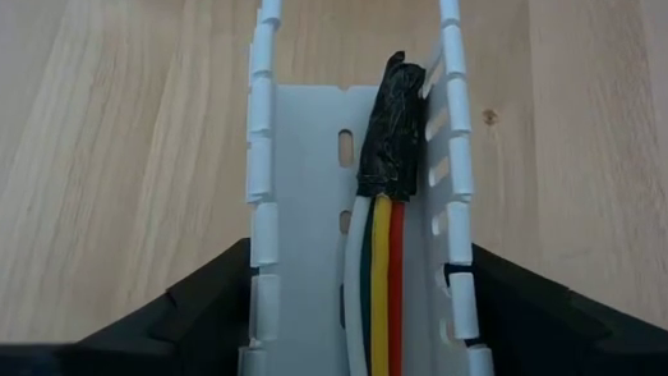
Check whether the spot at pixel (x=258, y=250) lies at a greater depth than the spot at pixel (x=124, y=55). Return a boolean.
false
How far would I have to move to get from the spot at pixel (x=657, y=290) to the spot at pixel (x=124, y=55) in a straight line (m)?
0.182 meters
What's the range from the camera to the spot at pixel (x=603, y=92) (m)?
0.142 meters
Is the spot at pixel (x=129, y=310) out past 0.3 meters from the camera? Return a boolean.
false
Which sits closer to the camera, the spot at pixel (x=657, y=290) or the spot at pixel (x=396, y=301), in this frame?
the spot at pixel (x=396, y=301)
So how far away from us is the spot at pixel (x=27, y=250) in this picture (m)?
0.117 meters
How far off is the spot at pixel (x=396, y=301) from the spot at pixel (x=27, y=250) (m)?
0.106 meters
